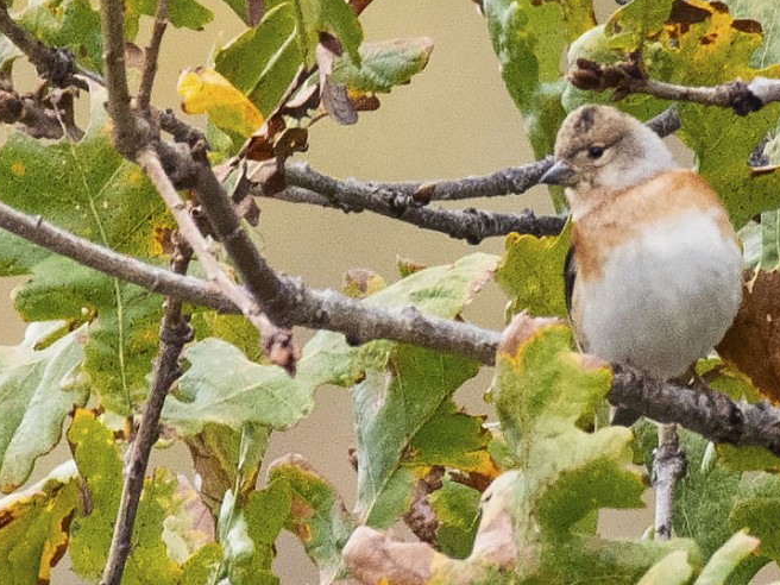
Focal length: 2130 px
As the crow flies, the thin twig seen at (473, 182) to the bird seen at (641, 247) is 3.4 inches.
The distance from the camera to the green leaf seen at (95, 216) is 26.6 inches.
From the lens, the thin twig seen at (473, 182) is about 31.1 inches away.
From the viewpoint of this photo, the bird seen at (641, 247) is 33.1 inches away.
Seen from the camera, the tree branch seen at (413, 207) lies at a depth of 29.5 inches.
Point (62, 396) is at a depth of 26.3 inches.
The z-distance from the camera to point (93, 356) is 26.3 inches.
